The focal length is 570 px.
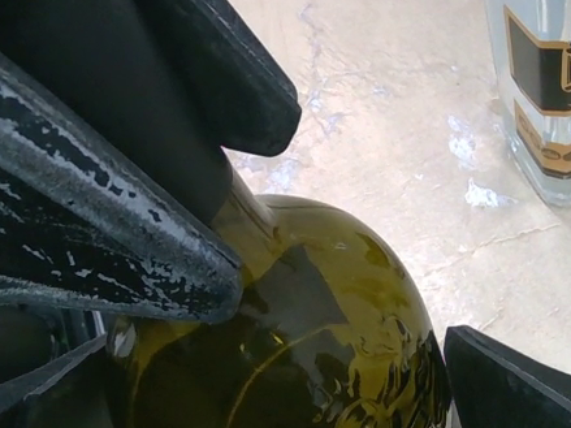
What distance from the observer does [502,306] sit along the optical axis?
0.302 meters

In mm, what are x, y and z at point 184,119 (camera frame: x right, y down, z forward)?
(-14, -13, 78)

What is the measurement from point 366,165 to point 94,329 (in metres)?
0.219

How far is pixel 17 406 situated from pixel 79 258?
0.033 metres

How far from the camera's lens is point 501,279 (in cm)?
30.8

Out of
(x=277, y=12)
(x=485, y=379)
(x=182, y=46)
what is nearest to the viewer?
(x=182, y=46)

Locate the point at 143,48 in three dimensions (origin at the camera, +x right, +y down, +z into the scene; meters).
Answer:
(-0.018, -0.021, 0.071)

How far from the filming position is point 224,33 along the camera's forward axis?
8.3 cm

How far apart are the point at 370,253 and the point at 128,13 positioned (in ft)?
0.218

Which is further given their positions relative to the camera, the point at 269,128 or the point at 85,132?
the point at 269,128

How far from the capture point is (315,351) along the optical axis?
98 mm

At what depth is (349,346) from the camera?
0.101 meters

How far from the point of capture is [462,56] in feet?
1.228

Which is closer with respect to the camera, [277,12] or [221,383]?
[221,383]

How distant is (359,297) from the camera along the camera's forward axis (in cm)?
10.7

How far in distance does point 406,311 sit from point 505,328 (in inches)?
8.28

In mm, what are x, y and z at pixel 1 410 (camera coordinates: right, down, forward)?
(-42, 29, 85)

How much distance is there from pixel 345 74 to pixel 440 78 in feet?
0.229

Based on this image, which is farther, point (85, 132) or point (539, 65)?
point (539, 65)

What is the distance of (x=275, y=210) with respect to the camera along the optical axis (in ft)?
0.363

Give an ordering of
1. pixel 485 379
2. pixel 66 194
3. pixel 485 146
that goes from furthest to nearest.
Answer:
pixel 485 146 > pixel 485 379 > pixel 66 194

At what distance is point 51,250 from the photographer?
6.9cm
